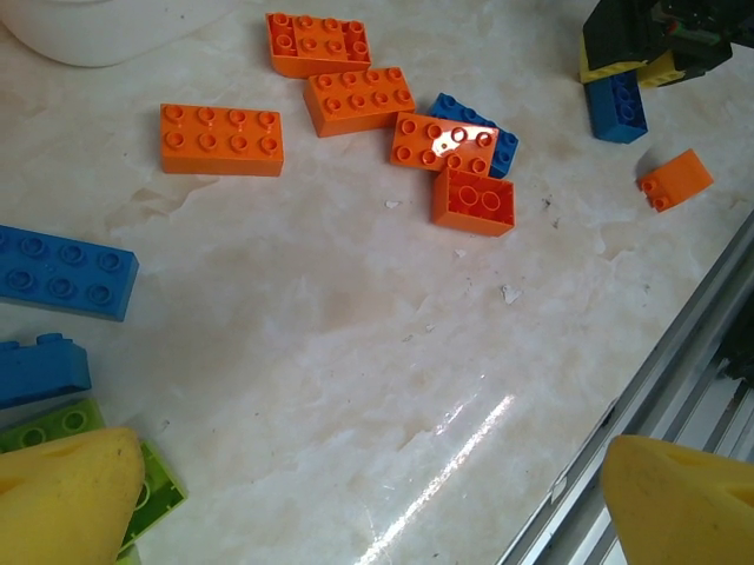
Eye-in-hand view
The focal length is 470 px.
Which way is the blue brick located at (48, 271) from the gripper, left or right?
left
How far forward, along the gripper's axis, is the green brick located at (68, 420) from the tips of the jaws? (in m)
about 0.085m
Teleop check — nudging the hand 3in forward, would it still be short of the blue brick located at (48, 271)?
yes
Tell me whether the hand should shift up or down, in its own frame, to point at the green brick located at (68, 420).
down
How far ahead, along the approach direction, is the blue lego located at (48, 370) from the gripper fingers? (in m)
about 0.082m
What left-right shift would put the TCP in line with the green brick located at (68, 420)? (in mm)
left 133mm
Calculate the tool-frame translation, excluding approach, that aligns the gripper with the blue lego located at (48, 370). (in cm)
left 13.2cm and down 4.0cm
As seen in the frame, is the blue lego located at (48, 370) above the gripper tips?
yes
